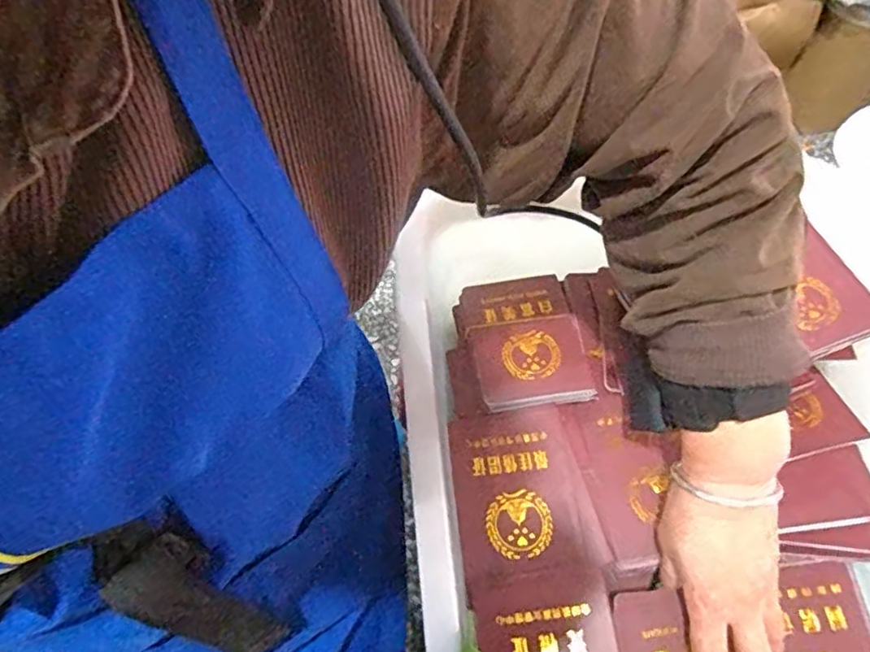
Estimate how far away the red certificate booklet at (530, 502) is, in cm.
43.7
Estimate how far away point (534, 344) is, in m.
0.496
